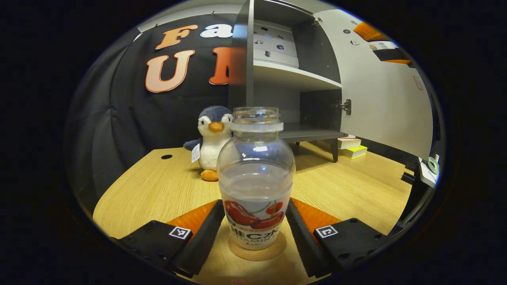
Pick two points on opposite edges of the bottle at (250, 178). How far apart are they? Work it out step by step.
Actual size ~ 5.9 cm
Edges: (218, 178), (293, 178)
Size in the image = 293 - 218 = 75 px
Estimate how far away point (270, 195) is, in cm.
8.5
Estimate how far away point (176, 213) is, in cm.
19.3
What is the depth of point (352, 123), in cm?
32.2
